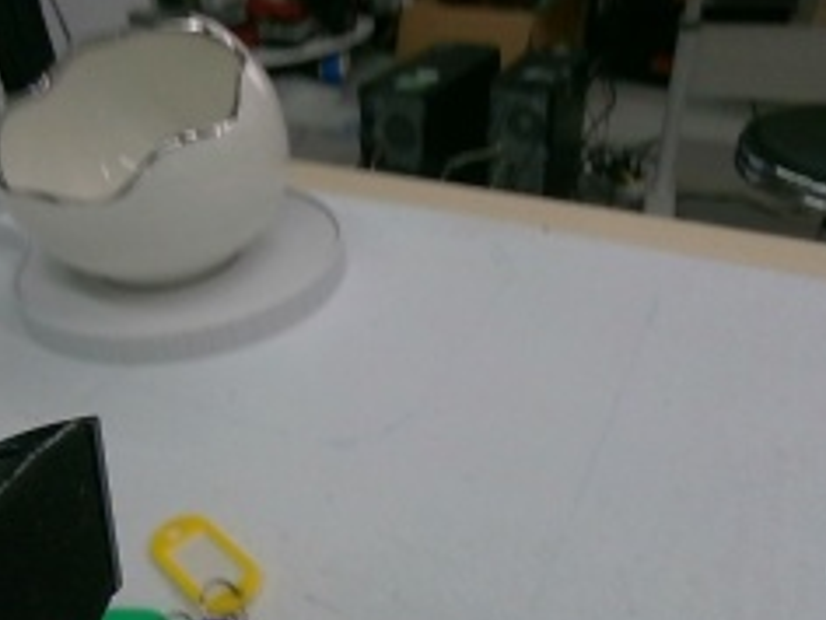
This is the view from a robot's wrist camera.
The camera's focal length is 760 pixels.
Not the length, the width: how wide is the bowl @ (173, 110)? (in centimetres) 12.5 centimetres
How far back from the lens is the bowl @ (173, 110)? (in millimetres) 385 millimetres
